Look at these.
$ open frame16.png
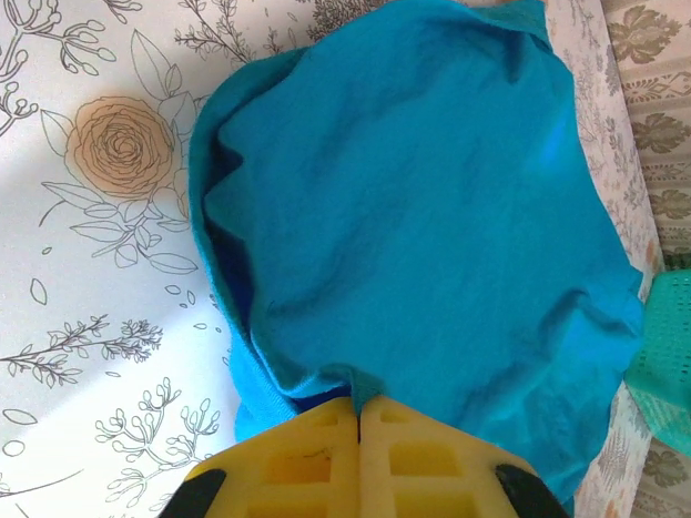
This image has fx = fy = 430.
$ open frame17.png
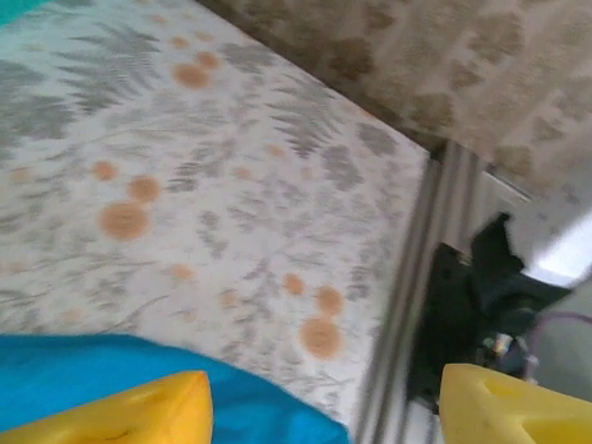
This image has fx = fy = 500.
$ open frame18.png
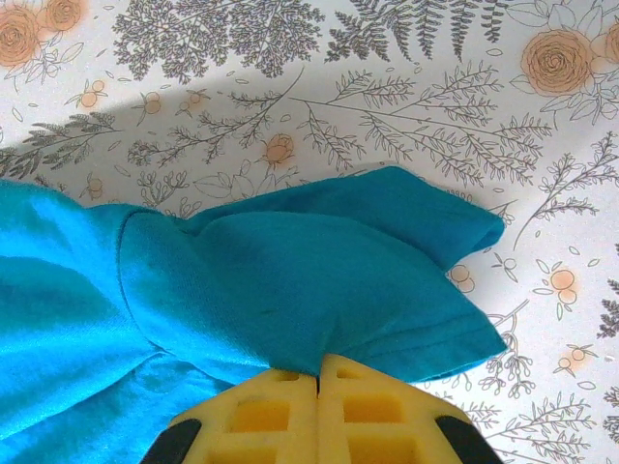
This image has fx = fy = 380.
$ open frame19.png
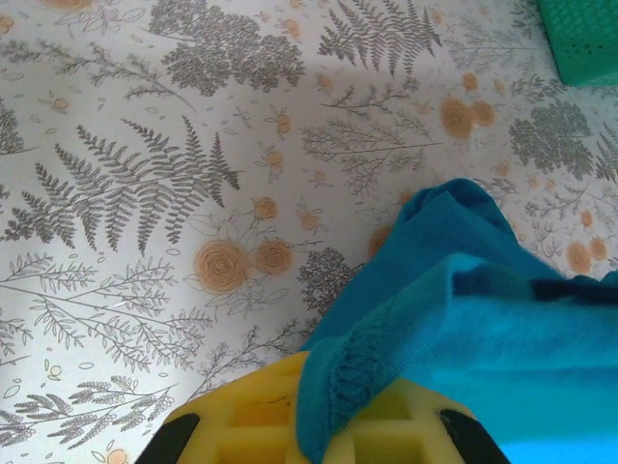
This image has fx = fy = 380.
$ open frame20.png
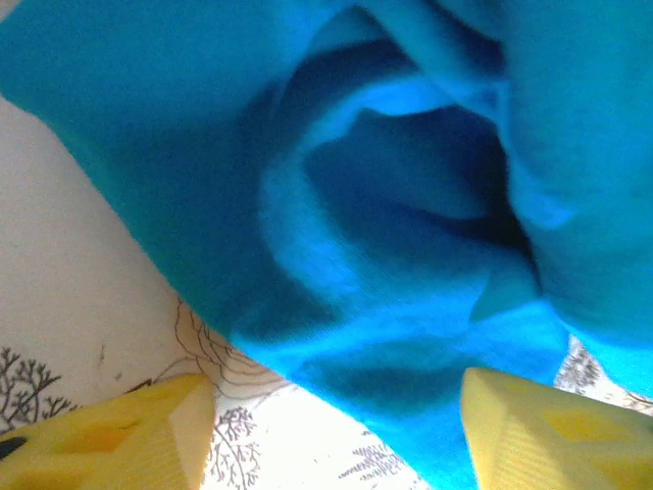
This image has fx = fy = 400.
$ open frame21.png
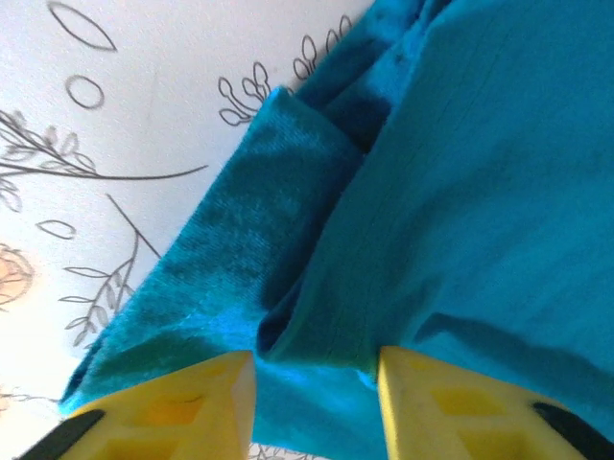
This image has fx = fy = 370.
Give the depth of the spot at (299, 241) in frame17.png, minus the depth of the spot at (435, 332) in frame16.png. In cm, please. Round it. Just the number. 21
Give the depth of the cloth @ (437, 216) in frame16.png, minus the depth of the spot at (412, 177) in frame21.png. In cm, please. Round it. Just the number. 19
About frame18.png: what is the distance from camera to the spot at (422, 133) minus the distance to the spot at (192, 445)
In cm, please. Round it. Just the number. 17
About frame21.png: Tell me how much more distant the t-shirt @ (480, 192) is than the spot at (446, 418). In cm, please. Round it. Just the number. 4
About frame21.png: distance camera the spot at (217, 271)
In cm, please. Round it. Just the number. 8
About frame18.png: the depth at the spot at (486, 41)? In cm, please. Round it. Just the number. 23
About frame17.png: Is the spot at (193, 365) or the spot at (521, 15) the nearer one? spot at (193, 365)
